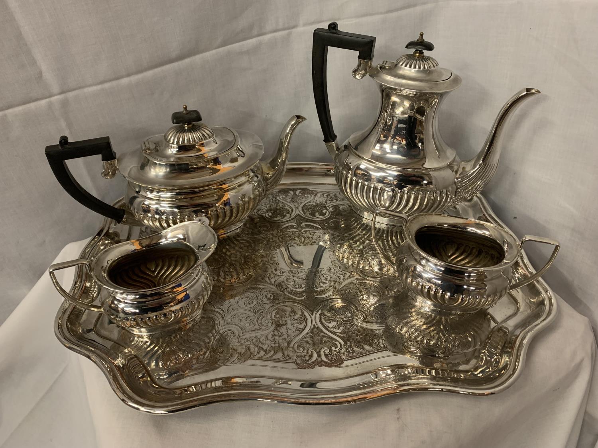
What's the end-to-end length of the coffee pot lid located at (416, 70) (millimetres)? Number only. 95
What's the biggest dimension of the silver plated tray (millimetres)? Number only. 490
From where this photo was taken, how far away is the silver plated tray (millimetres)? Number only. 543
